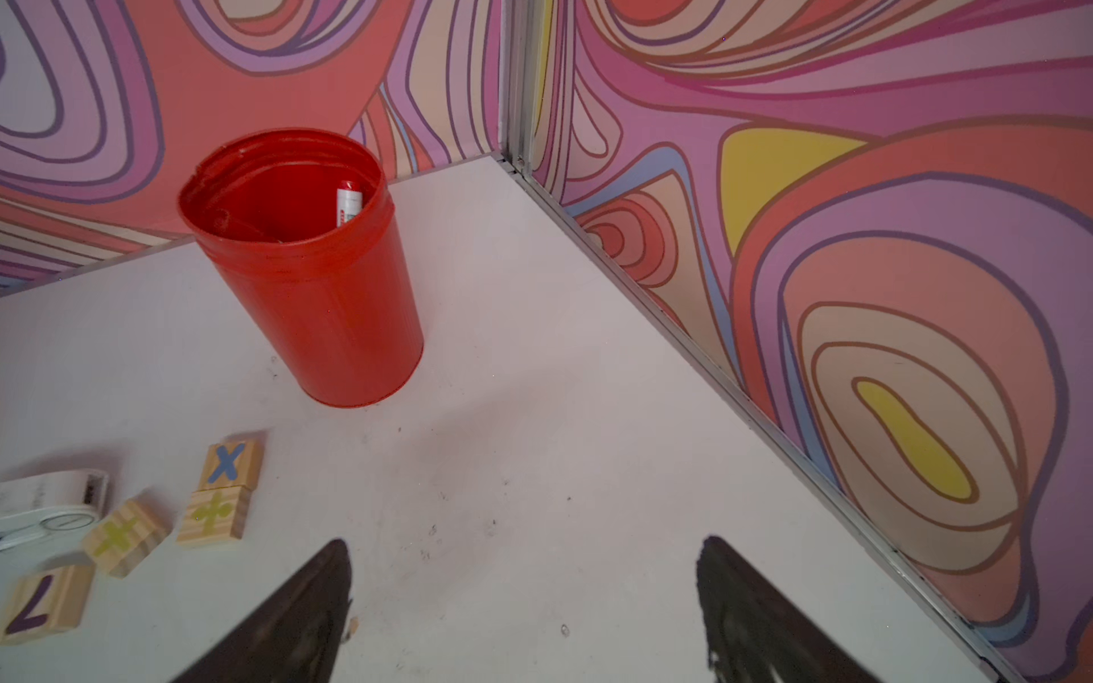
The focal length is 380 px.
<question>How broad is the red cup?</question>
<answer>0.099 m</answer>
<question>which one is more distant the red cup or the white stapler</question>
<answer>The white stapler</answer>
